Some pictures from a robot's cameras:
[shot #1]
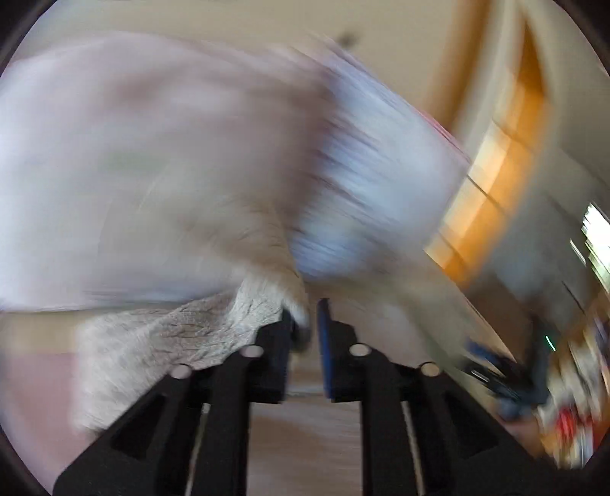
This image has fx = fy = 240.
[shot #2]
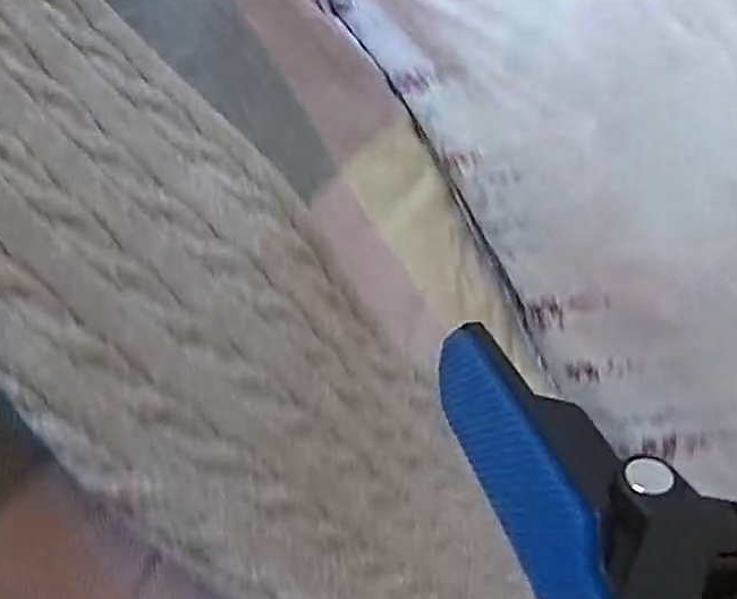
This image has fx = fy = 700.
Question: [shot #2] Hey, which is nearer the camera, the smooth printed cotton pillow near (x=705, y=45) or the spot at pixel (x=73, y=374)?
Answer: spot at pixel (x=73, y=374)

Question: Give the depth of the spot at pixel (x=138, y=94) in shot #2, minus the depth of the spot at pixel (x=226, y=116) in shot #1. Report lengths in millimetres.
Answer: -60

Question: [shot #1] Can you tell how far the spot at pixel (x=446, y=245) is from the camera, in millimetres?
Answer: 1518

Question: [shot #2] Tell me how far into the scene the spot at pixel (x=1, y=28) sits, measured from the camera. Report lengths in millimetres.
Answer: 110

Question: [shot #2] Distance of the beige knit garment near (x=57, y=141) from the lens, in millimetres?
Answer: 115

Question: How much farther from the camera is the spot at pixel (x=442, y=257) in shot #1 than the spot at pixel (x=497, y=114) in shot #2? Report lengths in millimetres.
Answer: 1302

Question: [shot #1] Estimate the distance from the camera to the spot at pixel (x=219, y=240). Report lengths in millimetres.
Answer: 239

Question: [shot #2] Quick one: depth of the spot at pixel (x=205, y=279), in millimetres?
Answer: 138

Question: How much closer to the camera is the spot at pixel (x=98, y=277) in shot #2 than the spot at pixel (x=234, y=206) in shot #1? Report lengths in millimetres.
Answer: 125

